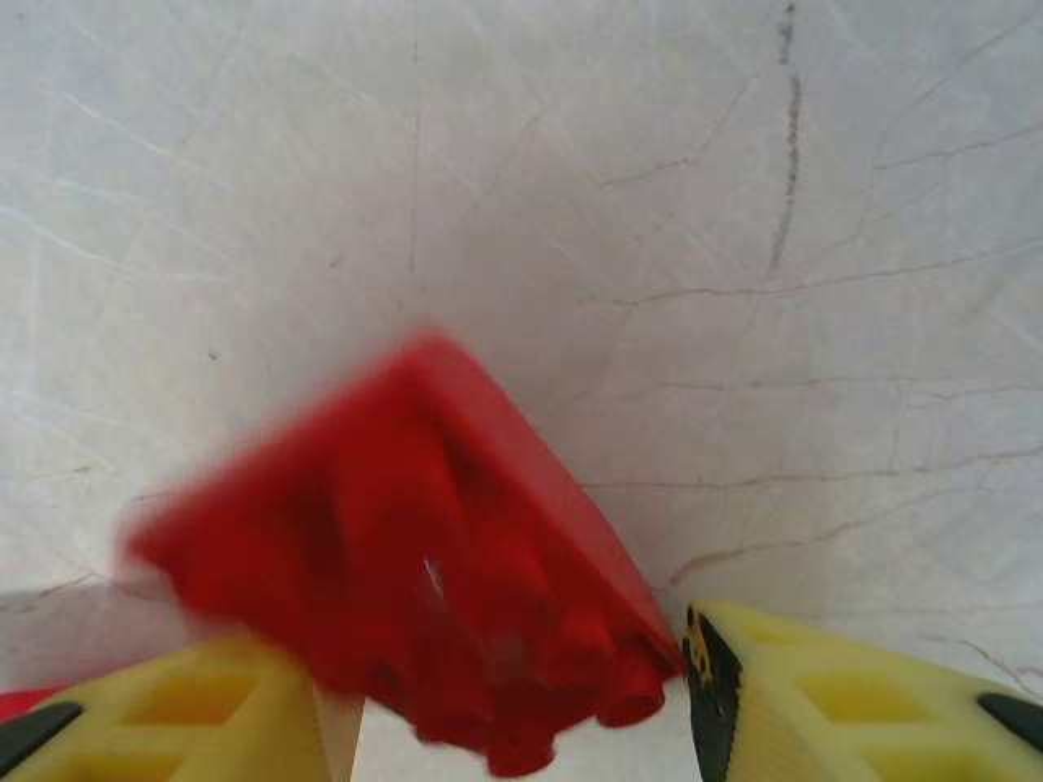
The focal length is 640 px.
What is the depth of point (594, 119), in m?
0.082
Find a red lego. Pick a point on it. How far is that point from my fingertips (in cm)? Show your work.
Where the fingertips would meet: pixel (524, 634), depth ≈ 9.3 cm
Red lego: pixel (403, 538), depth ≈ 7.1 cm
Ahead = object depth − fingertip depth = 7.1 − 9.3 = -2.2 cm
Right of the fingertips ≈ -1.4 cm
Down from the fingertips ≈ -1.9 cm
Distance = √(ahead² + right² + down²) = √((-2.2)² + (-1.4)² + (-1.9)²) = 3.2 cm
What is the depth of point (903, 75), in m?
0.078
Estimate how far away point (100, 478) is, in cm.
9.7
